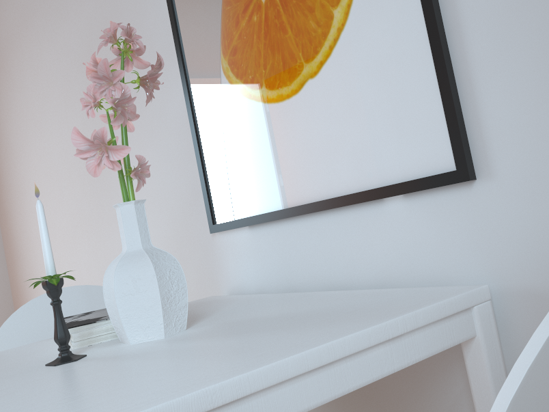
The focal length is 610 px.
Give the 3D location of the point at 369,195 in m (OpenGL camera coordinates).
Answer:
(0.18, 0.02, -1.12)

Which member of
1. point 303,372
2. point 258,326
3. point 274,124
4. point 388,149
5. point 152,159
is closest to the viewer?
point 303,372

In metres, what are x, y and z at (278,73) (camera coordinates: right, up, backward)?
(0.01, 0.28, -1.29)

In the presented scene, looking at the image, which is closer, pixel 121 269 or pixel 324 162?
pixel 121 269

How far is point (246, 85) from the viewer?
1.39 m

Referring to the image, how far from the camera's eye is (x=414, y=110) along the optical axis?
40.3 inches

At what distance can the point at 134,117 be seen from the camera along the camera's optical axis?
1.04 m

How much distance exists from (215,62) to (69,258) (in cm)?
141

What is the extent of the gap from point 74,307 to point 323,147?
0.75 m

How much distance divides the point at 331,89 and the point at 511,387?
86cm

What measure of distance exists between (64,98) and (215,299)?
4.17 ft

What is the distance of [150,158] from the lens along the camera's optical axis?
1.83m

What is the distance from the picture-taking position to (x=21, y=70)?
2.73 meters

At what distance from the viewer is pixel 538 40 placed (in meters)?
0.85

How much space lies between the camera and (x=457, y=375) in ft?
3.43

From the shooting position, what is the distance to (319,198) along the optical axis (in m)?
1.24

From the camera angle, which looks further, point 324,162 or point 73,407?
point 324,162

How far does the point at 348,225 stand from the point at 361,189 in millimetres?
91

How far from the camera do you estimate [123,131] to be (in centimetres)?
108

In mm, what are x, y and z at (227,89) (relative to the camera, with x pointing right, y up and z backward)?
(-114, 281, -1450)

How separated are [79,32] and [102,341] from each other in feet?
4.60

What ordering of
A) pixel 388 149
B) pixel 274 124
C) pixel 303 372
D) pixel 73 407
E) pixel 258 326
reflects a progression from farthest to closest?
pixel 274 124 > pixel 388 149 > pixel 258 326 > pixel 303 372 > pixel 73 407

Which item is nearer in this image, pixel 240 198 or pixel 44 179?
pixel 240 198
